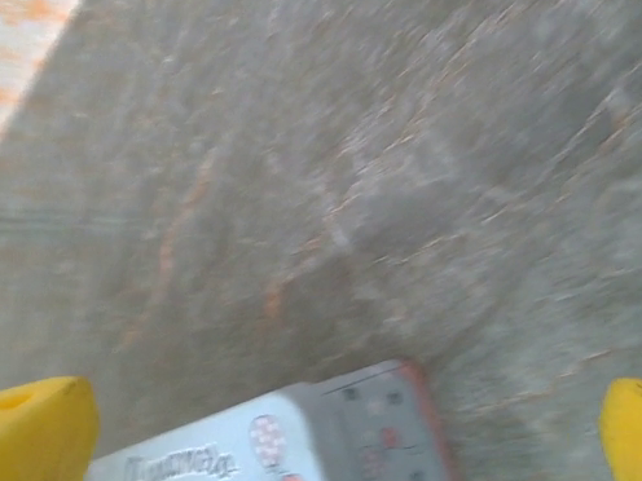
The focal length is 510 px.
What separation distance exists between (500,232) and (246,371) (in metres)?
0.17

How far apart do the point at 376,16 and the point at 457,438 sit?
197 millimetres

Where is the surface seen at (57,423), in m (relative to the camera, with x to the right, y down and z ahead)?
(-0.043, 0.030, 0.087)

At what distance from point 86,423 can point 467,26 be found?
0.649ft

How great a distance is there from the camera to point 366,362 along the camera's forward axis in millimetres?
245

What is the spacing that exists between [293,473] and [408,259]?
0.10 meters

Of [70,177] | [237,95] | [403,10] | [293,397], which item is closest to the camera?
[293,397]

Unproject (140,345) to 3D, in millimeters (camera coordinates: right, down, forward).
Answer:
(-133, 78, 386)

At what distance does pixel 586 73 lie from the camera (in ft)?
0.58

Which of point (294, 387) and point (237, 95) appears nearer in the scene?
point (294, 387)

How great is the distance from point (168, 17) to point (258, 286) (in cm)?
21.3

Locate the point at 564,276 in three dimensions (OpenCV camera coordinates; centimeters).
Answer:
(9.0, 1.3, 18.3)

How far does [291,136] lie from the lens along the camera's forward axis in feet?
0.92

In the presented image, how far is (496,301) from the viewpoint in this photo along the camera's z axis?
20.1 centimetres

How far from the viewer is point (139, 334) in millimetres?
387

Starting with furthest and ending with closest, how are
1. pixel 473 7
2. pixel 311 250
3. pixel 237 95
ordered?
pixel 237 95
pixel 311 250
pixel 473 7

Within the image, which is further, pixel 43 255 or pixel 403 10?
pixel 43 255

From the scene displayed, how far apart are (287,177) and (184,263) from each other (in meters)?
0.11

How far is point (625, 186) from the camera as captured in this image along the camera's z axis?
0.17 meters

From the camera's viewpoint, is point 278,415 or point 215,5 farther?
point 215,5

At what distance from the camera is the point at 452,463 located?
0.21 m

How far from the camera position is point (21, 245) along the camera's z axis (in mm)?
552

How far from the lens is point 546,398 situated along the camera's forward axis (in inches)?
7.42
